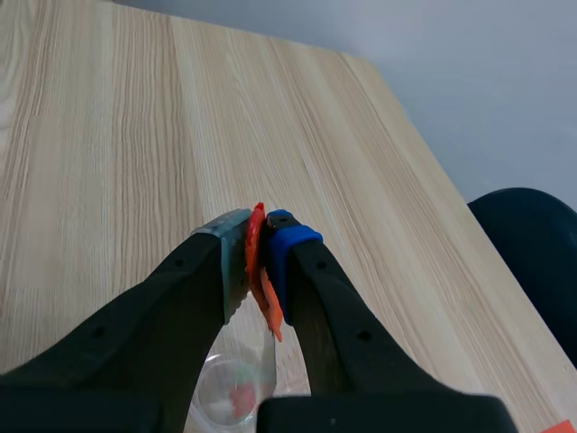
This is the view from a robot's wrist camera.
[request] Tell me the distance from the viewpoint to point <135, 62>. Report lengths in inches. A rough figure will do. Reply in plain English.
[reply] The distance from the camera to point <135, 62> is 18 in.
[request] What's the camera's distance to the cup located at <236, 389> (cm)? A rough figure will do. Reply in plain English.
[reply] The z-distance from the camera to the cup located at <236, 389> is 26 cm.
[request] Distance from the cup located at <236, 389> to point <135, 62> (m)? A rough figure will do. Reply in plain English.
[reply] Straight-line distance, point <135, 62> to the cup located at <236, 389>: 0.41 m.
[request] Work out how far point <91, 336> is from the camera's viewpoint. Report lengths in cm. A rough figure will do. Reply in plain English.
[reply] Point <91, 336> lies at roughly 6 cm from the camera.
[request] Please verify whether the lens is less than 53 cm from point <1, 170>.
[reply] Yes
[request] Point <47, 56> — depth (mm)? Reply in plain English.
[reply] Point <47, 56> appears at a camera distance of 400 mm.
